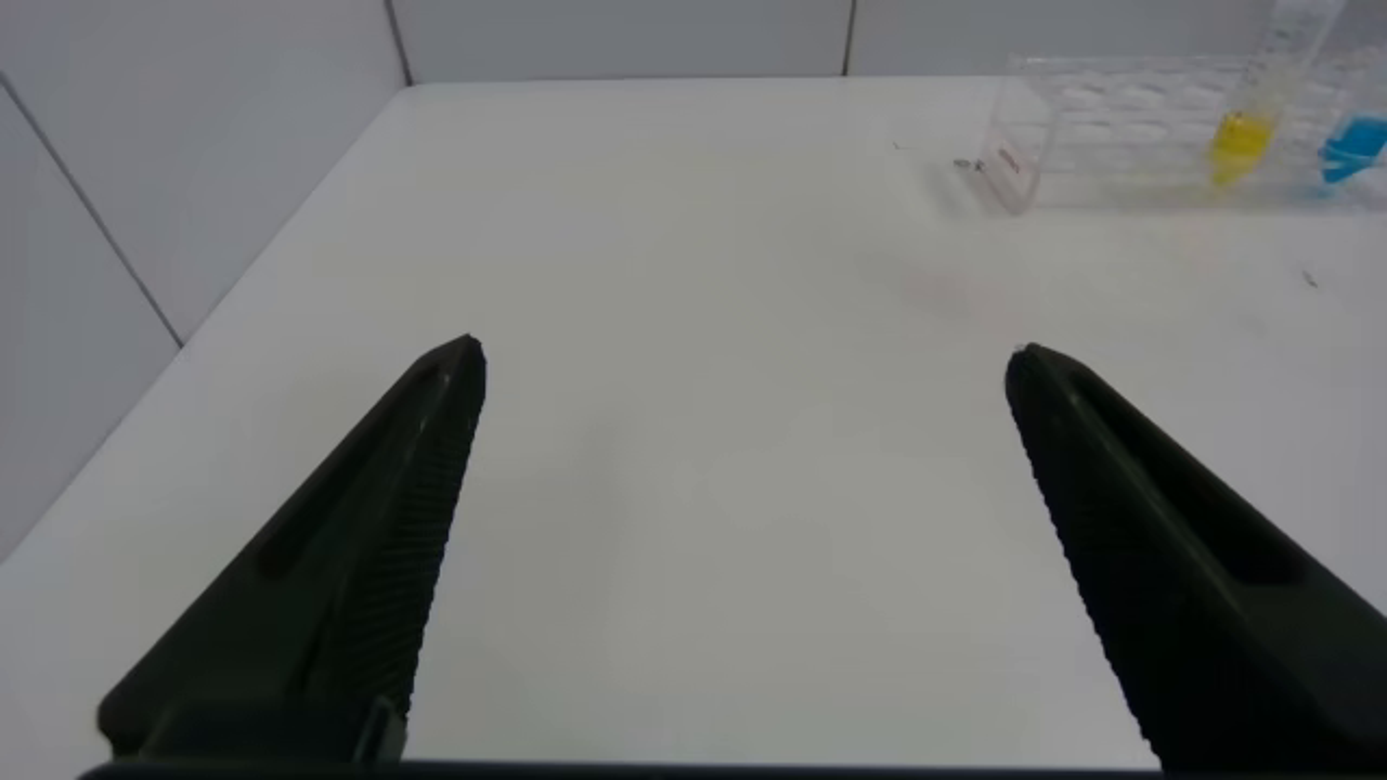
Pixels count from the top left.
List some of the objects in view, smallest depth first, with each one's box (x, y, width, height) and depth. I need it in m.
tube with yellow cap: [1207, 0, 139, 186]; 0.386 m
clear plastic tube rack: [980, 52, 407, 160]; 0.463 m

